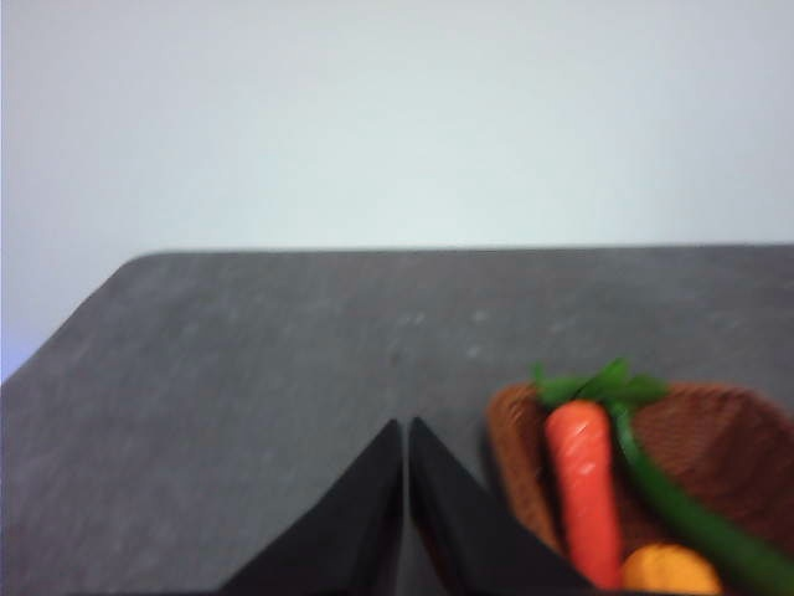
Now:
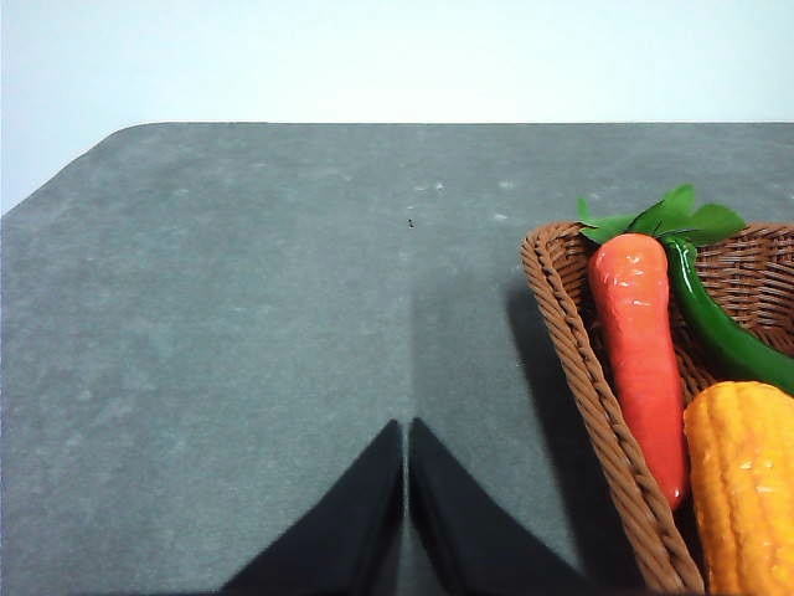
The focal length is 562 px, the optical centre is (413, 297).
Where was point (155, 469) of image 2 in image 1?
out of view
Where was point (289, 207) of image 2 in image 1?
[288, 344]
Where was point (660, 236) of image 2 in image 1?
[602, 399]
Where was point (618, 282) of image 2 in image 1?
[566, 449]
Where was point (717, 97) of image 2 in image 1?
[665, 224]
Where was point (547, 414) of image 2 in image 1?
hidden
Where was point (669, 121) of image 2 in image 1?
[624, 244]
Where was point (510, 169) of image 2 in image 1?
[483, 299]
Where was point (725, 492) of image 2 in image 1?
out of view
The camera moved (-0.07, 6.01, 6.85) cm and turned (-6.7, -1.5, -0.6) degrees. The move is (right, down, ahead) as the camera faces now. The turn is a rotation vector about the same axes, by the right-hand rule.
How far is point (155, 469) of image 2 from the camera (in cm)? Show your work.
Same point in image 1: out of view, so can't triangulate
Depth by eye ≈ 26.3 cm
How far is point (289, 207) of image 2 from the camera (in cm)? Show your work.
Same point in image 1: (288, 344)
Lens distortion: small
Without the rotation = (288, 344) rotated by (6.7, 1.5, 0.6) degrees = (304, 277)
Shift in y = 277 − 207 = 70 px
Pixels from centre = 277 − 297 = -20 px
Depth = (focal length × move down − pixels from centre × move ahead) ÷ shift = (562 × 6.01 − (-20) × 6.85) ÷ 70 = (3377.62 − (-137)) ÷ 70 = 3514.62 ÷ 70 = 50.2 cm
